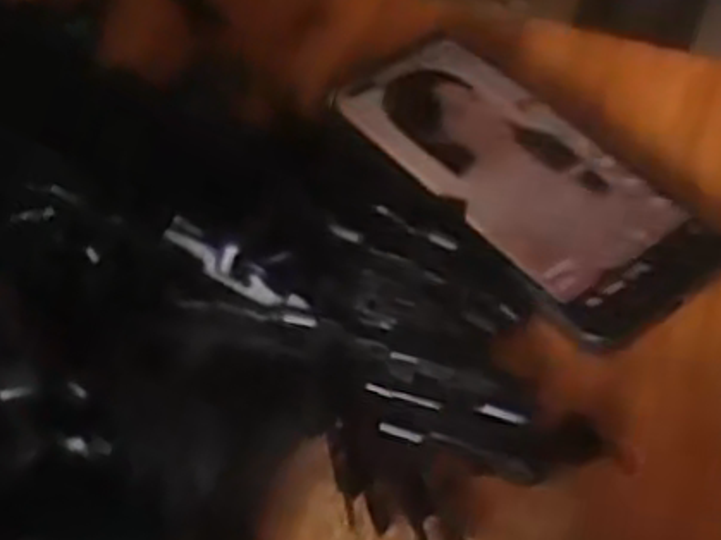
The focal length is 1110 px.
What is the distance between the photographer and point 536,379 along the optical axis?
1.267 ft

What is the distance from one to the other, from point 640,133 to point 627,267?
82mm

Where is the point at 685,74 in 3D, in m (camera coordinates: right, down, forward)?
(0.139, -0.084, 0.487)

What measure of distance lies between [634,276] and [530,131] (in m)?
0.08

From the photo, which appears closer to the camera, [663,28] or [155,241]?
[155,241]

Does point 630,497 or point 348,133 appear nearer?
point 630,497

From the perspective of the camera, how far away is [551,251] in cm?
41.7

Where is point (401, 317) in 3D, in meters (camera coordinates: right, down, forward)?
(0.014, 0.016, 0.388)

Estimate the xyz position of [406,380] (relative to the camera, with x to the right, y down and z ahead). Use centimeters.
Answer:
(1.6, 3.7, 37.7)

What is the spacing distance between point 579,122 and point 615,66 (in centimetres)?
4.3

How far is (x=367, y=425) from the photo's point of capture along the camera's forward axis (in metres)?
0.37

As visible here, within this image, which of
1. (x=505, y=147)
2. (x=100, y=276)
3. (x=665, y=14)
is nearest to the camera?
(x=100, y=276)

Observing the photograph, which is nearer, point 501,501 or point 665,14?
point 501,501

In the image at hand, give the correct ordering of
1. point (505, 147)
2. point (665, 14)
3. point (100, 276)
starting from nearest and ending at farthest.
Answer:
point (100, 276) → point (505, 147) → point (665, 14)

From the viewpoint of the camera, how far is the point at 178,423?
0.34 m

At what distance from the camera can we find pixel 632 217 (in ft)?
1.41

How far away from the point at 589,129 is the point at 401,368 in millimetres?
151

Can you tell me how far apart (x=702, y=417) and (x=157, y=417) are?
18.5 centimetres

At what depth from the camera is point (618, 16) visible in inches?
34.03

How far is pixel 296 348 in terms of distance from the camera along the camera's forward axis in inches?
14.63

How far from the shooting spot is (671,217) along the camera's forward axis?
43.1cm

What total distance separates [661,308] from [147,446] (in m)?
0.19

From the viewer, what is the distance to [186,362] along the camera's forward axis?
350mm
